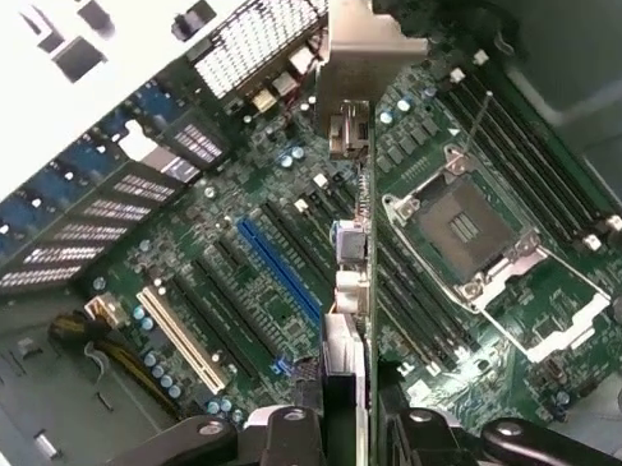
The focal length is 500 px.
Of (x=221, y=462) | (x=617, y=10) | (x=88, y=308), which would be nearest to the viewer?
(x=221, y=462)

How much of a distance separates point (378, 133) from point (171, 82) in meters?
0.158

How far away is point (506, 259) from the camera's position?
1.104 feet

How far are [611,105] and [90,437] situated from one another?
0.337 metres

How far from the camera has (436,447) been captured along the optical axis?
95mm

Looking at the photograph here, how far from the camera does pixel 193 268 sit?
13.77 inches

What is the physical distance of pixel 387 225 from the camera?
0.346 m

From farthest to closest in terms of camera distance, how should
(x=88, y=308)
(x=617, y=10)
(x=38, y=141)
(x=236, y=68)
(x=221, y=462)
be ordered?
1. (x=88, y=308)
2. (x=236, y=68)
3. (x=617, y=10)
4. (x=38, y=141)
5. (x=221, y=462)

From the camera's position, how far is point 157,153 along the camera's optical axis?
265 mm

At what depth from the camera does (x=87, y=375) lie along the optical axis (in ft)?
0.979

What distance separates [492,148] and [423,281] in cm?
10.3

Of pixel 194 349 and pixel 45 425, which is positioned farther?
pixel 194 349

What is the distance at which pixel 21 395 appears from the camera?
0.789 ft

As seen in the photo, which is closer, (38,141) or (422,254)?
(38,141)

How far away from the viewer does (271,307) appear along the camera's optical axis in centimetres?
34.8

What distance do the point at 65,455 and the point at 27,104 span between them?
0.261 m

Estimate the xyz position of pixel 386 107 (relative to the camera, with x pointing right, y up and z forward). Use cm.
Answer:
(5.3, 8.7, 34.9)

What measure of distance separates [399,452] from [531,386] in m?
0.280

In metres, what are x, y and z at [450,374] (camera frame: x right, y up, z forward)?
(0.095, -0.097, 0.342)

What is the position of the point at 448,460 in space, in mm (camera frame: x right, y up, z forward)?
(24, -40, 88)

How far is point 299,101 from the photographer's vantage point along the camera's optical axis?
347 mm

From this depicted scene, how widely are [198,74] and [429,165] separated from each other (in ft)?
0.549

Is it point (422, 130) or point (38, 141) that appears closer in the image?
point (38, 141)
